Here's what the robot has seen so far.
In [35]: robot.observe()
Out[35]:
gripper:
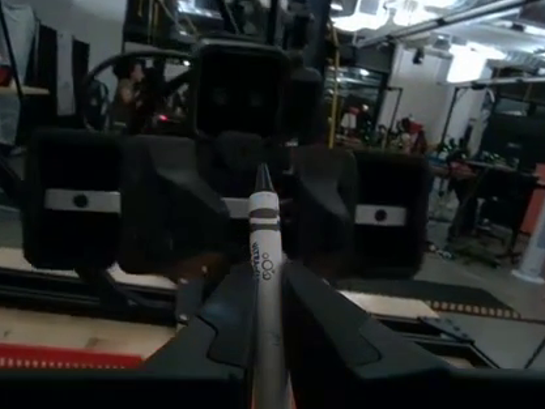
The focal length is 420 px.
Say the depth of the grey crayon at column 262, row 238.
From the lens, the grey crayon at column 262, row 238 is about 0.11 metres away.

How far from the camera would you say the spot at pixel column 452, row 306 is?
From where the picture was taken, the spot at pixel column 452, row 306 is about 3.10 metres away.

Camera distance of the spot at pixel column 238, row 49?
The distance between the camera and the spot at pixel column 238, row 49 comes out to 0.20 metres.

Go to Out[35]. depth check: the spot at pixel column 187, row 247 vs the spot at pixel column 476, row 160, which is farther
Seen from the camera, of the spot at pixel column 187, row 247 and the spot at pixel column 476, row 160 the further one is the spot at pixel column 476, row 160.

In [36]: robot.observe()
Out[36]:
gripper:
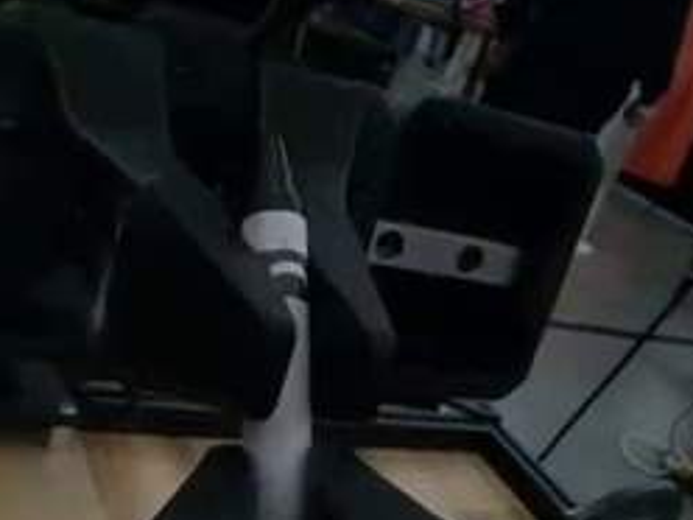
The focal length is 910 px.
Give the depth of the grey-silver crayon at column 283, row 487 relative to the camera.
The camera is separated from the grey-silver crayon at column 283, row 487 by 0.10 metres.

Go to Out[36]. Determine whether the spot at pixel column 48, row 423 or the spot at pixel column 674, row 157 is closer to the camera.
From the camera's viewpoint, the closer of the spot at pixel column 48, row 423 and the spot at pixel column 674, row 157 is the spot at pixel column 48, row 423.

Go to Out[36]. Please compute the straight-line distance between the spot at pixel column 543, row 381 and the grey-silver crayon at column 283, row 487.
A straight line from the spot at pixel column 543, row 381 to the grey-silver crayon at column 283, row 487 would be 3.00 metres long.

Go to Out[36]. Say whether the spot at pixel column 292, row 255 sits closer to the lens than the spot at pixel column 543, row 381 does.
yes

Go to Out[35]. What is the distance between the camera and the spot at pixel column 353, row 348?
The spot at pixel column 353, row 348 lies at roughly 0.07 metres from the camera.

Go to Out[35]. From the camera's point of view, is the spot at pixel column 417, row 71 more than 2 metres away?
yes

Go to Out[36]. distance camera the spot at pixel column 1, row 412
Along the camera's viewing axis, the spot at pixel column 1, row 412 is 0.46 metres out.

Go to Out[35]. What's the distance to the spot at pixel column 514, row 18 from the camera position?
The spot at pixel column 514, row 18 is at a depth of 4.86 metres.

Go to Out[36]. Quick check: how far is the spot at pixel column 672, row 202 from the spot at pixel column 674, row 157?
The distance separating the spot at pixel column 672, row 202 and the spot at pixel column 674, row 157 is roughly 0.23 metres.

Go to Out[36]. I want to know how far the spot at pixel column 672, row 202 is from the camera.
The spot at pixel column 672, row 202 has a depth from the camera of 5.08 metres.

